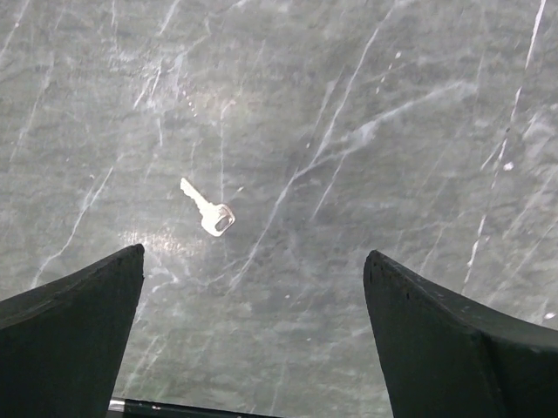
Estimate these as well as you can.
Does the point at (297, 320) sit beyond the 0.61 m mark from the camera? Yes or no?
no
